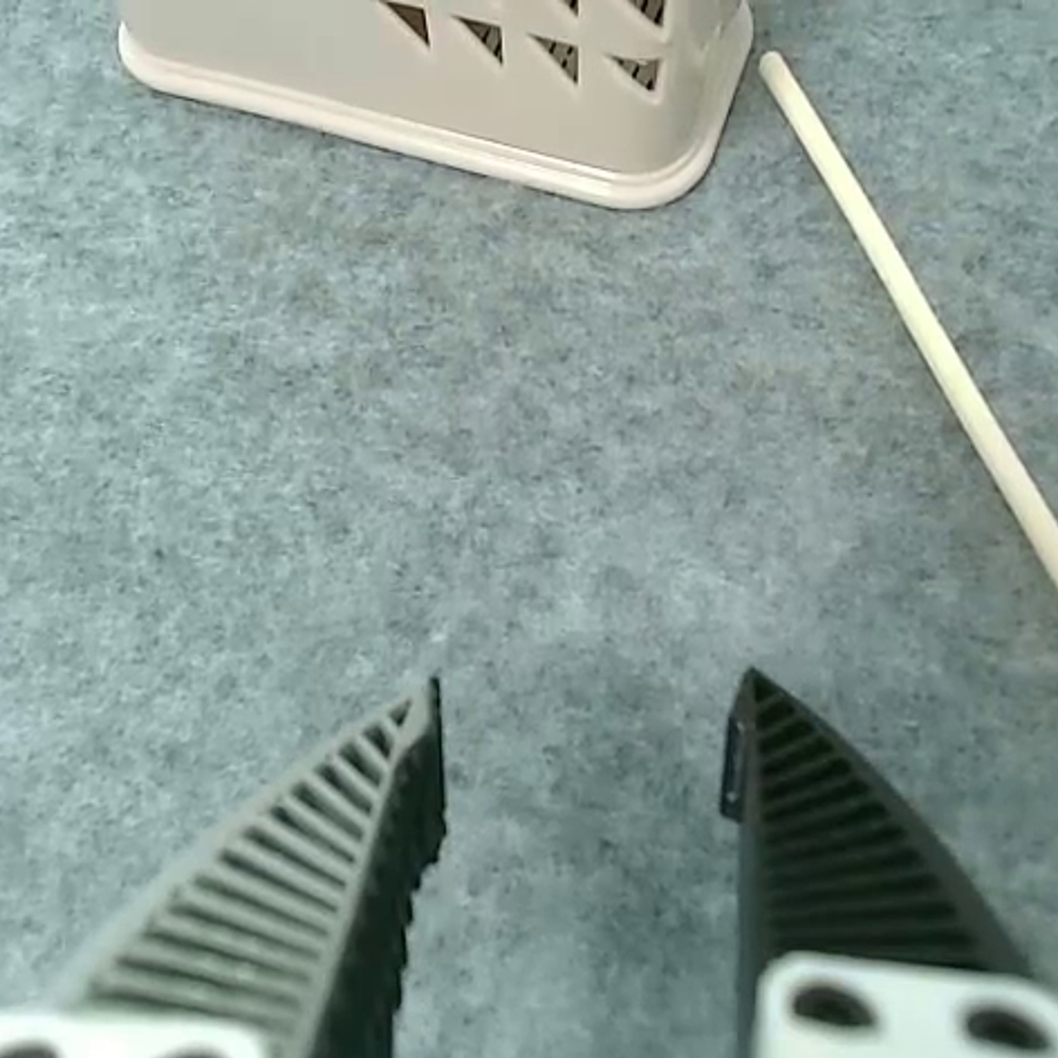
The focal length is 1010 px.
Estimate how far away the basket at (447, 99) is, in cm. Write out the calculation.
True size ≈ 12.3 cm
Opposite edges: (211, 104), (731, 104)
Size in the image = 731 - 211 = 520 px
Depth = focal length · true size / size in the image = 1010 · 12.3 / 520 = 23.9 cm
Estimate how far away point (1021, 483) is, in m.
0.199
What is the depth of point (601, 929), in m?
0.172
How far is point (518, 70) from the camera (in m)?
0.209
